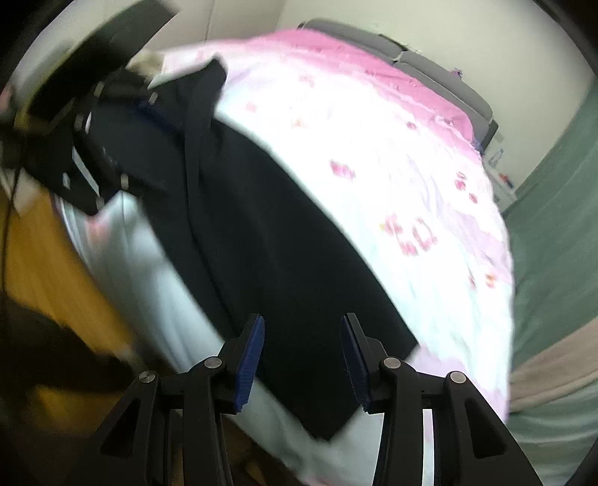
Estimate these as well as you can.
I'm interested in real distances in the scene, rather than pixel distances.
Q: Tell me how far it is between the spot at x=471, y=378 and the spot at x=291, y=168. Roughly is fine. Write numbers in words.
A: Forty-eight centimetres.
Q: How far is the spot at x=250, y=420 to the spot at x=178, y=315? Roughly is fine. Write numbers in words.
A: Fourteen centimetres.
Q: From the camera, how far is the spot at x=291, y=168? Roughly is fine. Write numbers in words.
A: Thirty-eight centimetres.
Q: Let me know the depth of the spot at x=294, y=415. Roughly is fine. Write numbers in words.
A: Twenty centimetres.
